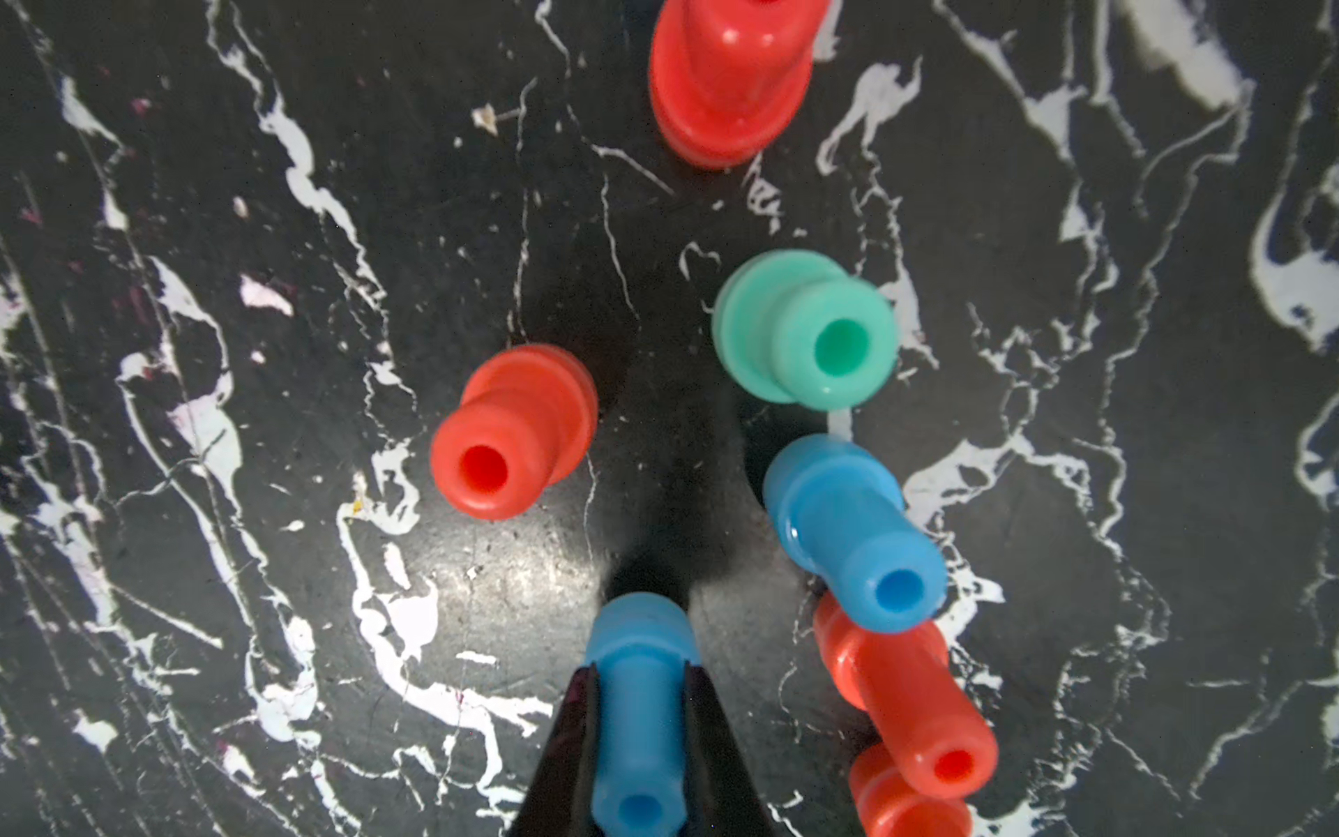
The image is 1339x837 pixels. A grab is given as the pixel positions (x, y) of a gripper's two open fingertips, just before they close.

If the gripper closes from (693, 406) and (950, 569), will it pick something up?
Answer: No

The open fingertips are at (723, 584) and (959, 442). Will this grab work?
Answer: Yes

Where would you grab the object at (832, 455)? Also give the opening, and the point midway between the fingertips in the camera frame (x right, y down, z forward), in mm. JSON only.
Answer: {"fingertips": [[736, 566], [920, 423]], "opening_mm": 48, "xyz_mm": [38, 15, 101]}

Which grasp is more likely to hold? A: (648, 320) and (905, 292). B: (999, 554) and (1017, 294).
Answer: A

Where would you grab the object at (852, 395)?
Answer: [[769, 462], [782, 167]]

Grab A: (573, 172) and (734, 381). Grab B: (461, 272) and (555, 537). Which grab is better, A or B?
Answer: B

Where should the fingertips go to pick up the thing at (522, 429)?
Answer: [[448, 317], [618, 491]]

